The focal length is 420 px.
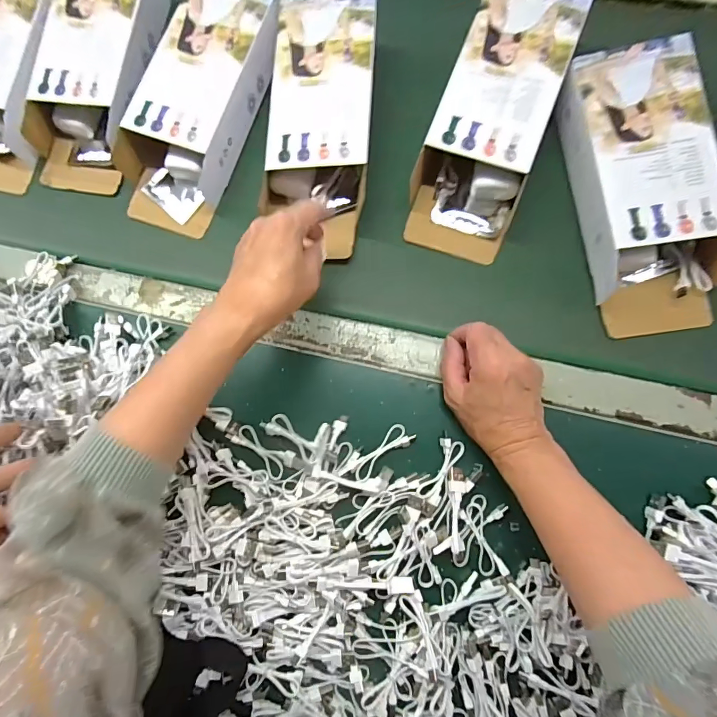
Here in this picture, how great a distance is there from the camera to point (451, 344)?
40.3cm

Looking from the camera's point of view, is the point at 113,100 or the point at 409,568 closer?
the point at 409,568

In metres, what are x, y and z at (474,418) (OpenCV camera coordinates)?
(0.098, 0.055, 0.368)

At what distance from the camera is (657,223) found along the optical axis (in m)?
0.40

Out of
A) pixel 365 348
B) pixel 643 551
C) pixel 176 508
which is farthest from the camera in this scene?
pixel 365 348

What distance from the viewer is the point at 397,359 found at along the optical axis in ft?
1.37

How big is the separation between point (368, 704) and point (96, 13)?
2.366 ft

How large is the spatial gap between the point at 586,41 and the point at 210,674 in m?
0.78

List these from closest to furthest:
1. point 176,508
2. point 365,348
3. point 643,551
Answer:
point 643,551 → point 176,508 → point 365,348

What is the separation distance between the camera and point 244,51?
0.45 meters

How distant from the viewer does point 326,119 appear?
424mm

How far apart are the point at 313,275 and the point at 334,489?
186mm

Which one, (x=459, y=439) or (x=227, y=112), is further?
(x=227, y=112)

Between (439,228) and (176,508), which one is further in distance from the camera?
(439,228)

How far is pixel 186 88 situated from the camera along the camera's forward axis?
438mm

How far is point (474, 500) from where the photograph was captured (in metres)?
0.38

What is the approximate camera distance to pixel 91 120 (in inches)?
18.37

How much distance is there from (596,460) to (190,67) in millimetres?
544

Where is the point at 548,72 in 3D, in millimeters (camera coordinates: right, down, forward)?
(169, -255, 434)

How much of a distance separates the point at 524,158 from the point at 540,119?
4.0cm

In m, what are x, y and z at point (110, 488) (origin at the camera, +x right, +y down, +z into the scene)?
(-0.155, 0.082, 0.240)

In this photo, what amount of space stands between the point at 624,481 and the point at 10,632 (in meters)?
0.45

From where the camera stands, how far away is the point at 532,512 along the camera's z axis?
32.5cm
